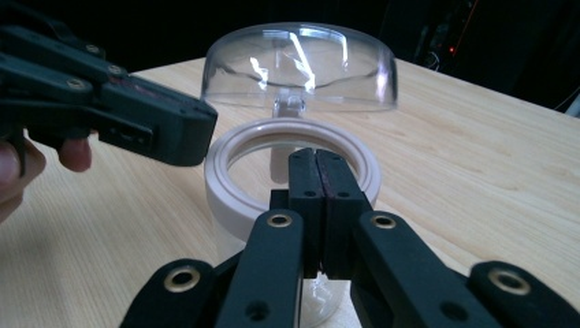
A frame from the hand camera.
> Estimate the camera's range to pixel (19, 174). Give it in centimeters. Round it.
11 centimeters
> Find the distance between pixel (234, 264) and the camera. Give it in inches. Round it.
3 inches
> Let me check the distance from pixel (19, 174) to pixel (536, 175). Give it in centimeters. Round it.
39 centimeters
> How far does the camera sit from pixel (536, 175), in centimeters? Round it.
29 centimeters
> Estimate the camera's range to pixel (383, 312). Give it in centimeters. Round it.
6 centimeters
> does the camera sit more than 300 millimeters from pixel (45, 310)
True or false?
False
